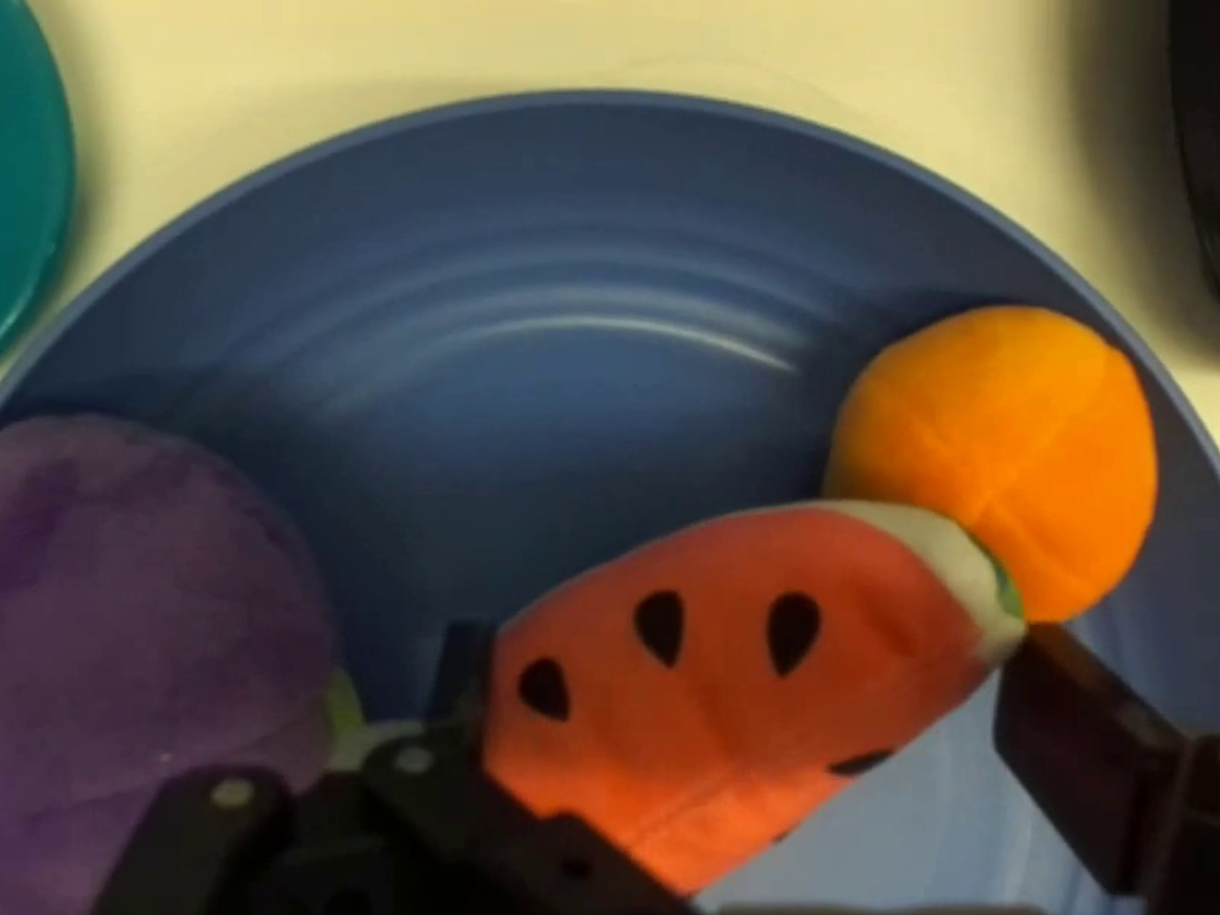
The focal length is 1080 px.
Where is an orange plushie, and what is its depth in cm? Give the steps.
Location: (1007, 441)
Opposite edges: (872, 361), (1149, 527)
Apparent size = √((1149 - 872)² + (527 - 361)²) = 323 px
Real size ≈ 5.3 cm
Distance from the camera = focal length · real size / apparent size = 1080 · 5.3 / 323 = 17.7 cm
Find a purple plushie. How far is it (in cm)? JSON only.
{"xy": [93, 634], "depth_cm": 15.1}
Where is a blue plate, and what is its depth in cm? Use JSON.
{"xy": [506, 207], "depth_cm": 20.1}
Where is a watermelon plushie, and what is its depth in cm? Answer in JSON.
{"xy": [740, 663], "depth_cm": 15.0}
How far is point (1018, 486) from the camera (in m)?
0.173
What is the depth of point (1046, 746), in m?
0.148
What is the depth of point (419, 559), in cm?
21.4
